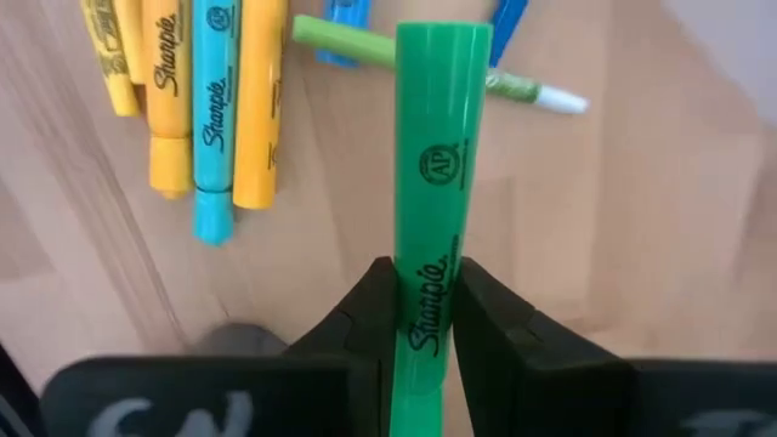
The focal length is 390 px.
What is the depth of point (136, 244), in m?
0.20
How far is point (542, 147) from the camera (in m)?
0.20
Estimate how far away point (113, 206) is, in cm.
19.3
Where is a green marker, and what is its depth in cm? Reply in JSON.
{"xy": [366, 46], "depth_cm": 15.4}
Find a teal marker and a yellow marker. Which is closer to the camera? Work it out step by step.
Teal marker: pixel (209, 225), depth ~ 18.2 cm
Yellow marker: pixel (262, 26), depth ~ 15.6 cm
Depths: 15.6 < 18.2
Closer: yellow marker
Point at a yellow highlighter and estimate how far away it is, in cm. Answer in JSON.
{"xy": [176, 58], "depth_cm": 15.7}
